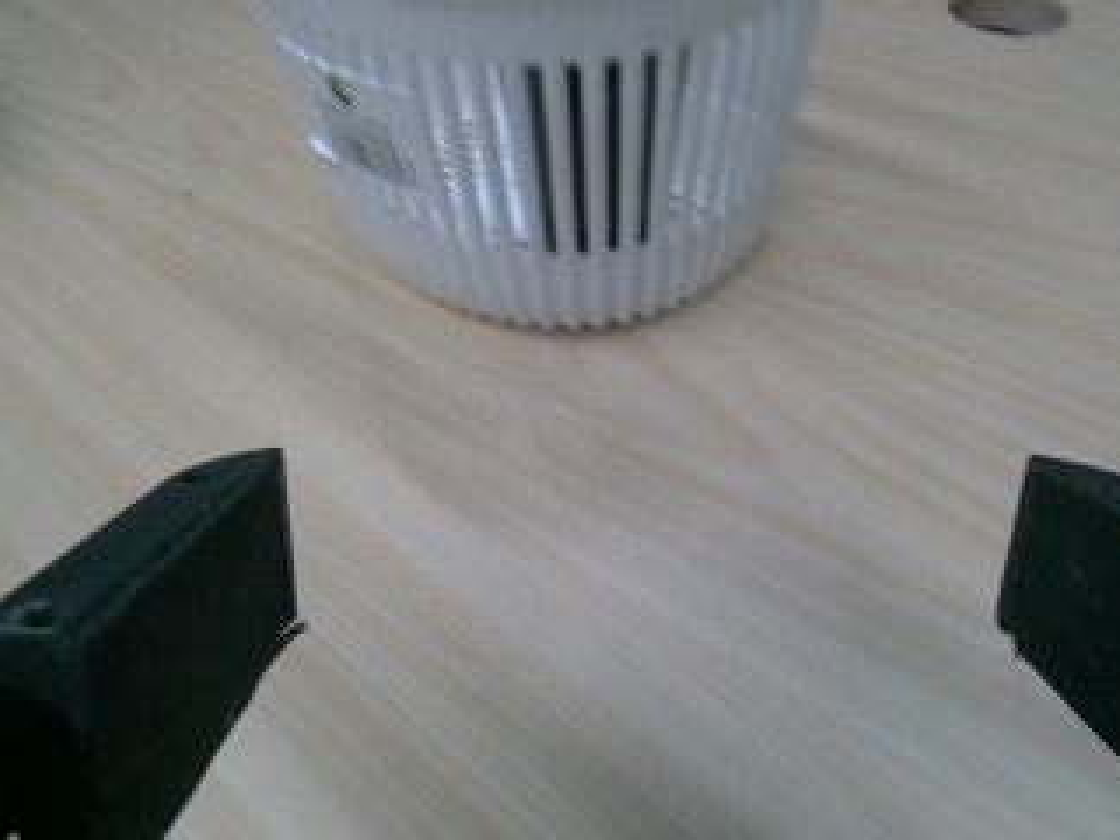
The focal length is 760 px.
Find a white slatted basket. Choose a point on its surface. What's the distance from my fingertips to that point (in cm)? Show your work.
Where the fingertips would meet: pixel (629, 464), depth ≈ 11.2 cm
White slatted basket: pixel (547, 134), depth ≈ 16.6 cm
Ahead = object depth − fingertip depth = 16.6 − 11.2 = 5.4 cm
Right of the fingertips ≈ -1.4 cm
Down from the fingertips ≈ -6.9 cm
Distance = √(ahead² + right² + down²) = √(5.4² + (-1.4)² + (-6.9)²) = 8.9 cm
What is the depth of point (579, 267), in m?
0.20
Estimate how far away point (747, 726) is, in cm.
15.3
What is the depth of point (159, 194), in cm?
27.9
